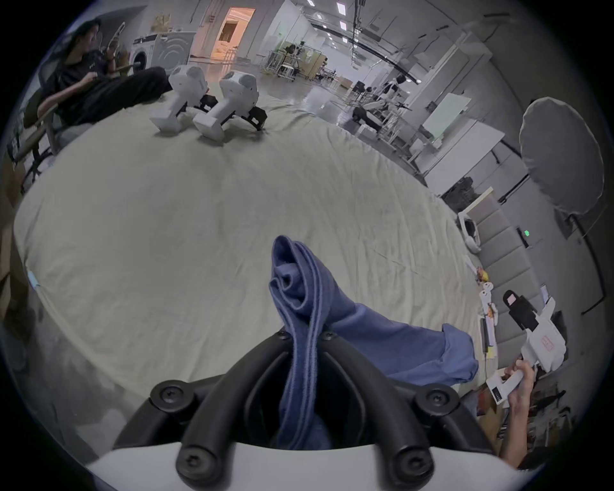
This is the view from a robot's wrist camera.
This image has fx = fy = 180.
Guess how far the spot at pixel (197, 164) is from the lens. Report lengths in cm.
30.1 cm.
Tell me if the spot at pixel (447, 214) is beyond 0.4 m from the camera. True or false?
true
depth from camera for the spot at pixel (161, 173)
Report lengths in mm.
Approximately 255 mm.
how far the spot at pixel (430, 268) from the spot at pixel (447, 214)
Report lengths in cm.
About 72.0 cm.
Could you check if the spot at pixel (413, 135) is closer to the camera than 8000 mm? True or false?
true
